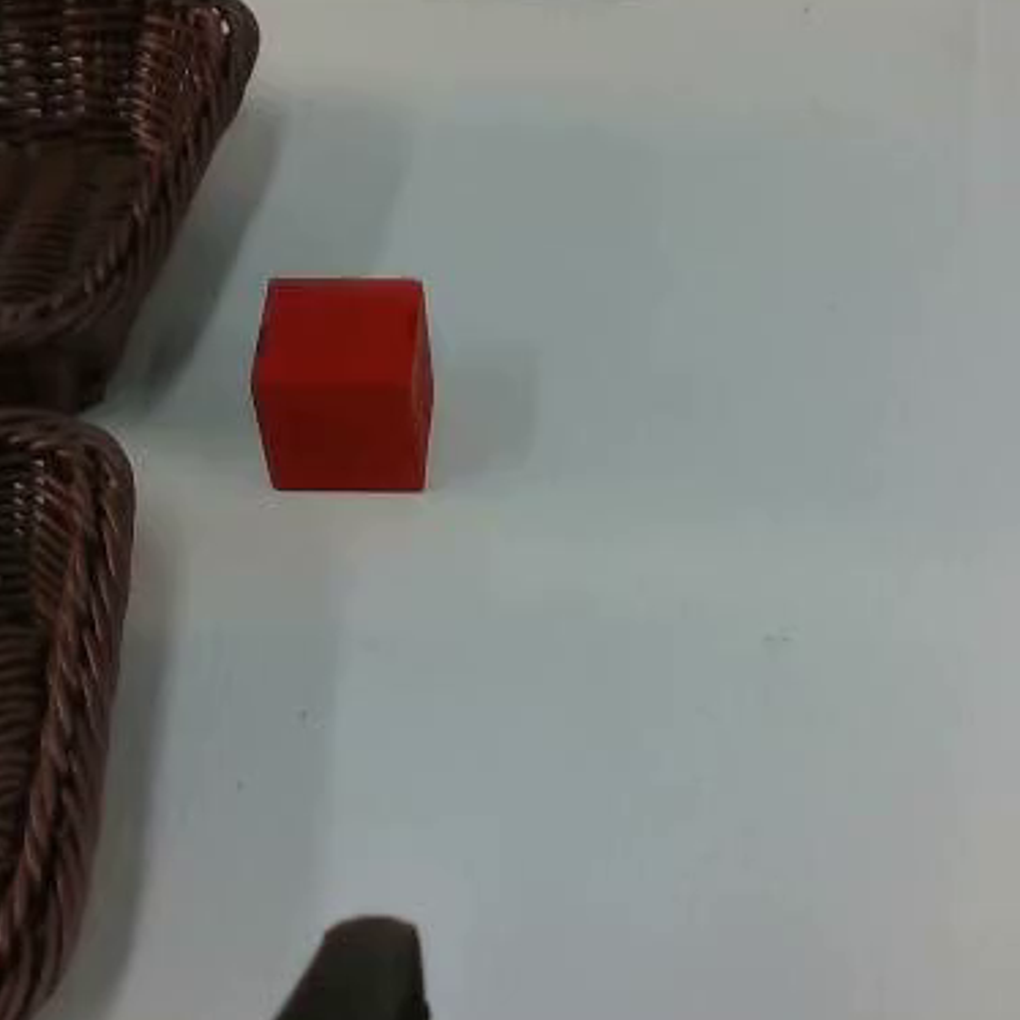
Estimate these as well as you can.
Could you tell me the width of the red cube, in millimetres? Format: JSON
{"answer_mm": 57}
